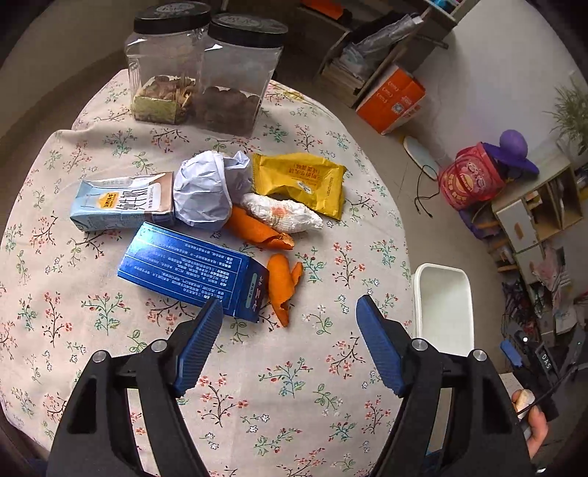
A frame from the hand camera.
> For this image, is the milk carton at (121, 201) less than 0.4 meters away from the camera? True or false?
True.
> For this image, is the white bin at (444, 308) less than 0.22 meters away from the camera? True or false?
False.
> For this image, is the white wrapper at (283, 214) less than 0.56 meters away from the camera? True or false?
True.
> For this image, is the yellow snack packet at (301, 179) less than 0.4 meters away from the camera? True or false?
True.
> For this image, is the point at (194, 418) less than 0.1 meters away from the camera? True or false?
False.
> For this image, is the crumpled white paper ball at (209, 187) less than 0.1 meters away from the camera? True or false?
False.
> Is the point at (307, 338) or the point at (216, 291) the nearer one?
point at (216, 291)
> The blue box at (191, 271) is how far from the camera? In m, please.
0.175
